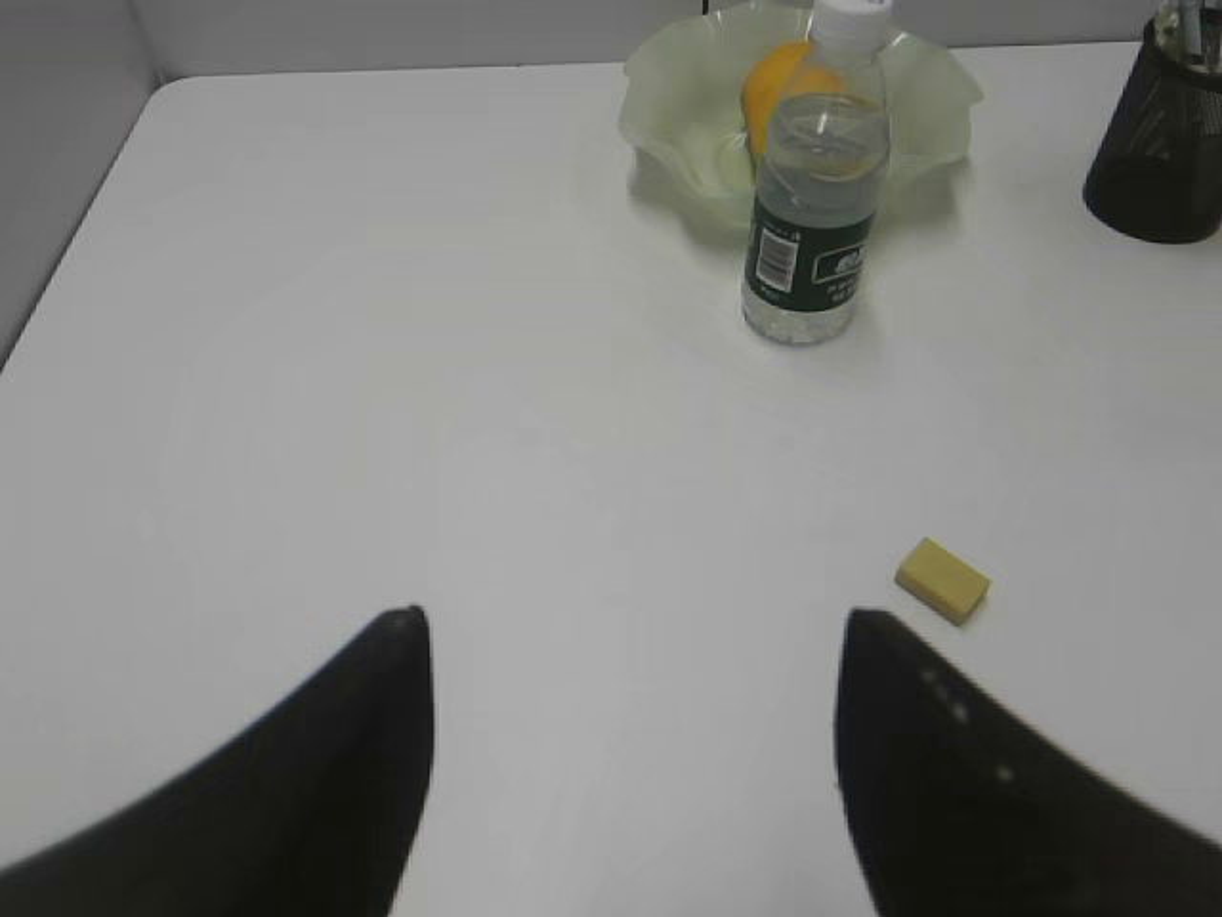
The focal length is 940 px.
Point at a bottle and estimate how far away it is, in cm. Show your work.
Location: (821, 172)
Edge pixels: (764, 155), (881, 181)
Span in the image = sqrt((881 - 764)^2 + (181 - 155)^2) = 120 px
Actual span: about 5.4 cm
Depth = focal length * actual span / span in the image = 940 * 5.4 / 120 = 42.3 cm
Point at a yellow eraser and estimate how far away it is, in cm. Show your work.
Location: (930, 572)
Edge pixels: (927, 602), (957, 558)
Span in the image = sqrt((957 - 927)^2 + (602 - 558)^2) = 53 px
Actual span: about 2.2 cm
Depth = focal length * actual span / span in the image = 940 * 2.2 / 53 = 39.0 cm
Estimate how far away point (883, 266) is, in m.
0.53
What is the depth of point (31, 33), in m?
0.52
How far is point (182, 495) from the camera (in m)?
0.43
